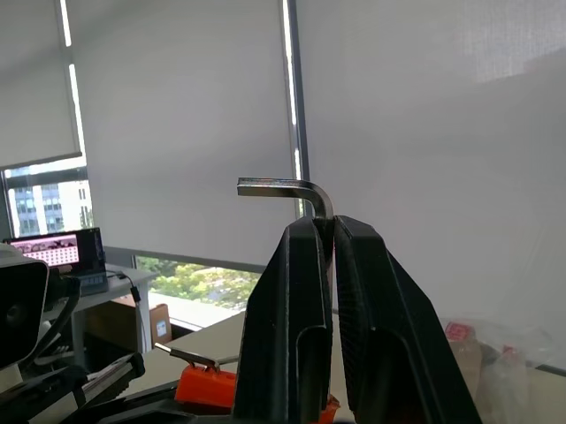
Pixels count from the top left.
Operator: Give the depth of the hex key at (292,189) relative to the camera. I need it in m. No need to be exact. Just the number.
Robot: 0.10
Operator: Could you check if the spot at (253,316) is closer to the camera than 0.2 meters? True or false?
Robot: True.
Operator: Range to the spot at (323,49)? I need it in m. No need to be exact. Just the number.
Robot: 0.80
